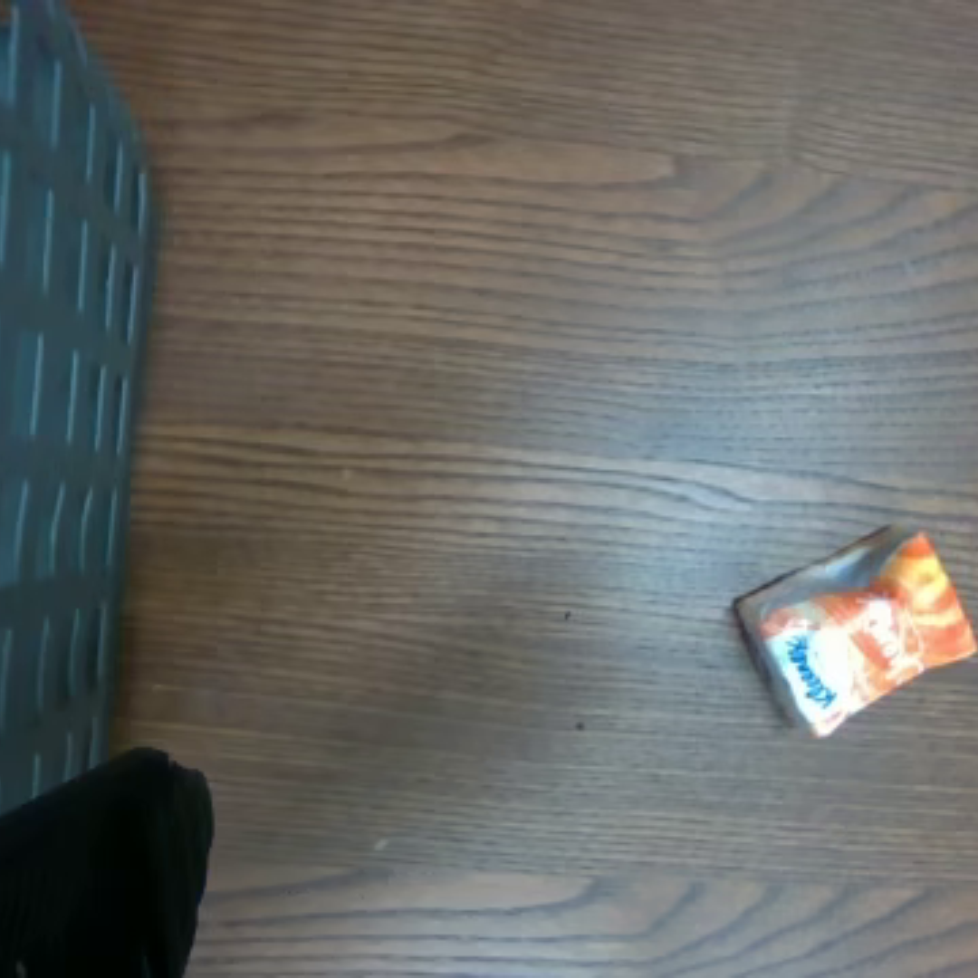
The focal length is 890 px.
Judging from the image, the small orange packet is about eight centimetres long.
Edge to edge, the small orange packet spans five centimetres.
